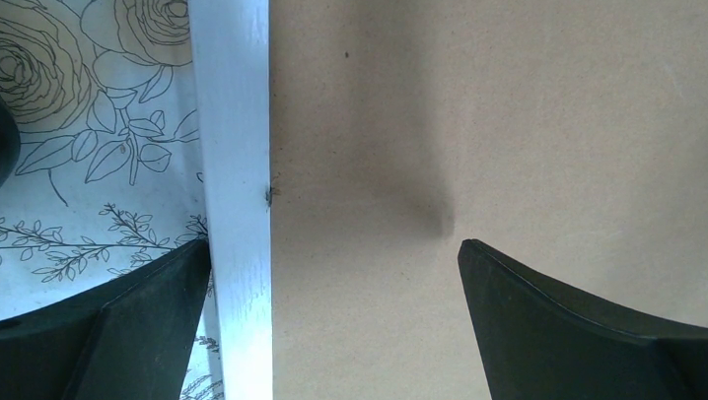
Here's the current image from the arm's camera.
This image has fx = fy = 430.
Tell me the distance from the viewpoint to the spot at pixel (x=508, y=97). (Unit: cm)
16.1 cm
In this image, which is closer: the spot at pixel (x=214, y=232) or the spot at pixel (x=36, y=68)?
the spot at pixel (x=36, y=68)
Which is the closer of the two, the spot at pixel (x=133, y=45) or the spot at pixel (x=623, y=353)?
the spot at pixel (x=623, y=353)
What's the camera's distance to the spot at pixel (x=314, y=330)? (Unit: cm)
18.0 cm
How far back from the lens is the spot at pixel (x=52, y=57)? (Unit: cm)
10.8 cm
